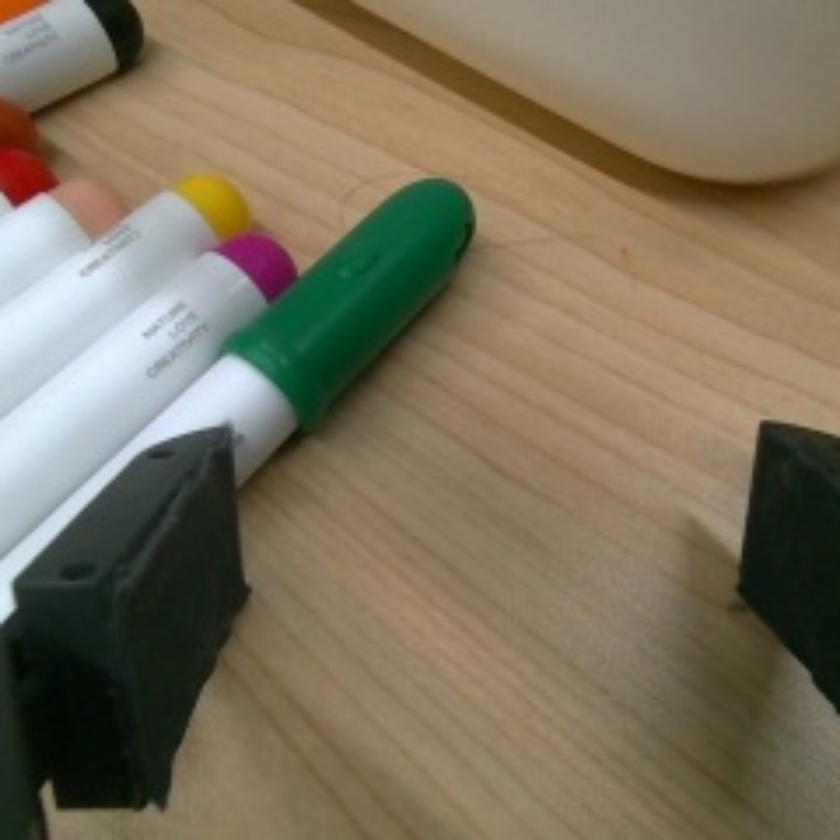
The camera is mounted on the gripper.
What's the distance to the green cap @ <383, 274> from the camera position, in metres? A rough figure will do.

around 0.11 metres

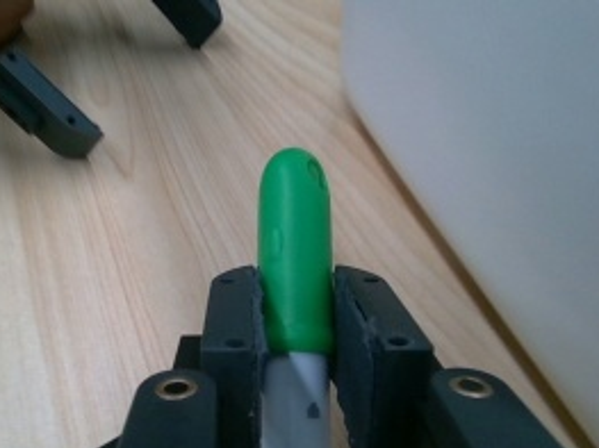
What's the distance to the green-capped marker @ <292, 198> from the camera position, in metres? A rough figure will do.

around 0.12 metres

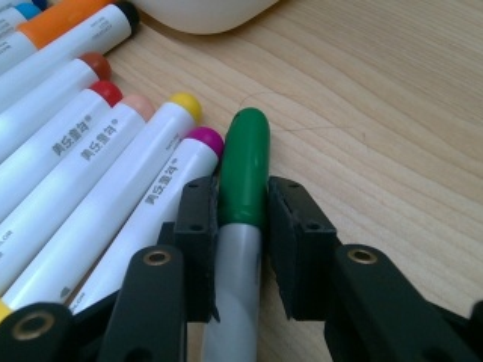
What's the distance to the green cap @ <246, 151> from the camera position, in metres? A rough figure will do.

around 0.10 metres

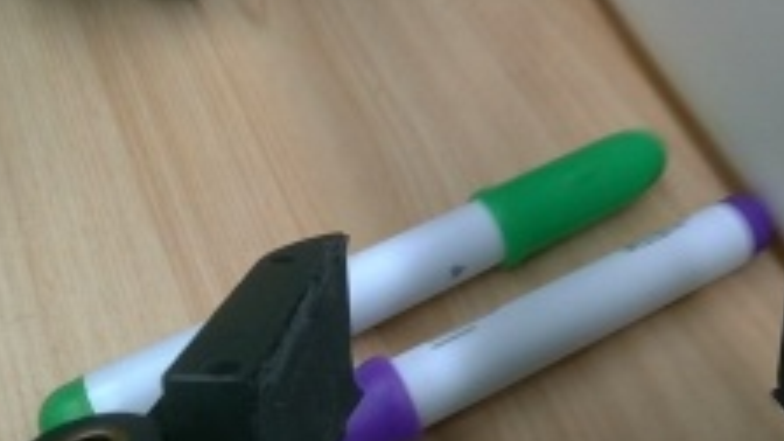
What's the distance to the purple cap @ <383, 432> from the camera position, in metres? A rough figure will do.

around 0.13 metres

